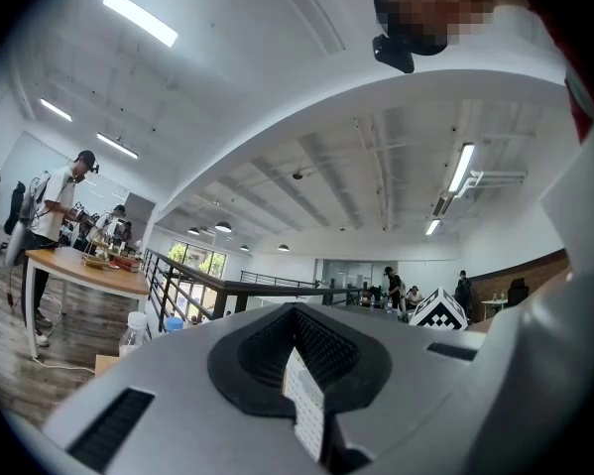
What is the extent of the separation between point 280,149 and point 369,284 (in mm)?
5434

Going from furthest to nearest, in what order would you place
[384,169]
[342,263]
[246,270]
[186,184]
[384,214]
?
[246,270] > [342,263] > [384,214] > [384,169] > [186,184]

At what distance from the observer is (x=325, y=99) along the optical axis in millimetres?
721

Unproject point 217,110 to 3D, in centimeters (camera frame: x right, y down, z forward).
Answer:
(-144.4, -231.8, 203.1)

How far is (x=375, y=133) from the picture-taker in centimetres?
194.9

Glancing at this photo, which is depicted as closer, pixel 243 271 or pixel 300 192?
pixel 300 192

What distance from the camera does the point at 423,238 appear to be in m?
4.614

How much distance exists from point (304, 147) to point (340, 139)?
2.252ft

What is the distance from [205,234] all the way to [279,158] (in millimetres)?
5266

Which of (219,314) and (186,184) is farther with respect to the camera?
(186,184)

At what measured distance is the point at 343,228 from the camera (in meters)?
5.861

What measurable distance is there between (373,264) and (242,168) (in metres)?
5.605

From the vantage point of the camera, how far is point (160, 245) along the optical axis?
5029 millimetres

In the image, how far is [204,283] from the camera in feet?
2.860

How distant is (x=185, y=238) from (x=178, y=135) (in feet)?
14.992

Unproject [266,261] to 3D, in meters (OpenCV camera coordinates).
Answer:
(-1.488, 1.163, 7.167)

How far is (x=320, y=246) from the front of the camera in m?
6.436

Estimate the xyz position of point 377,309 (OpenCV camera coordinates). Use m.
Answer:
(1.222, 1.110, 2.033)

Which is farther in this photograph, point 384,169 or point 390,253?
point 390,253

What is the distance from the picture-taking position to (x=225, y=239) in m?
6.714

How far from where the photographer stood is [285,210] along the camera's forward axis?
5.799 metres

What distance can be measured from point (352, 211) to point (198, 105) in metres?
5.072

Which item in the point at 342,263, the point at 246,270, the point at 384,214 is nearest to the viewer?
the point at 384,214
